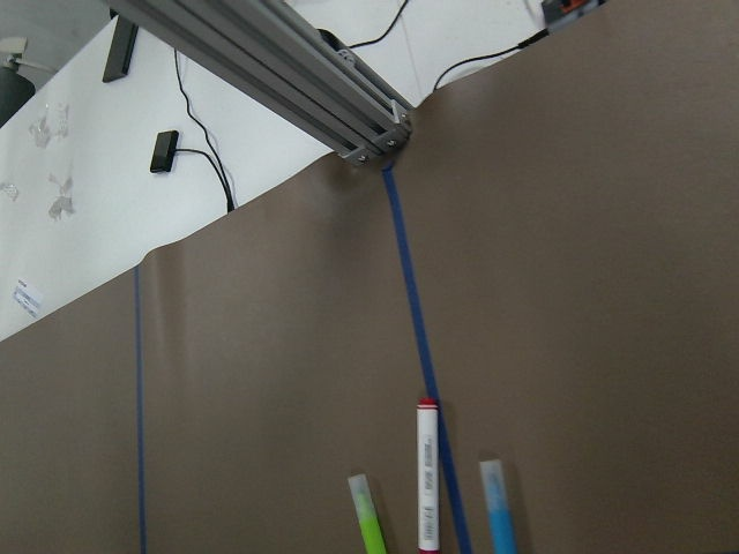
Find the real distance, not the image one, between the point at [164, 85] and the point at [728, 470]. From the point at [164, 85] to the point at [728, 470] it is 97.0 centimetres.
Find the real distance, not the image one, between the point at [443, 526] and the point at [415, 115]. From the point at [443, 526] to the point at [415, 115] it is 35.3 centimetres.
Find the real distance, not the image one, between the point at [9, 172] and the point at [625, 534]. From the point at [9, 172] to the point at [625, 534] it is 144.5 centimetres.
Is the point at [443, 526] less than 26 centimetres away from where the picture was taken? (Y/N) N.
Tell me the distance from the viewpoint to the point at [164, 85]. Relative to the camera, the point at [164, 85] sits at a depth of 94.8 centimetres.
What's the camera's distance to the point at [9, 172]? From the viewpoint of this photo, the point at [9, 172] is 127.0 centimetres away.
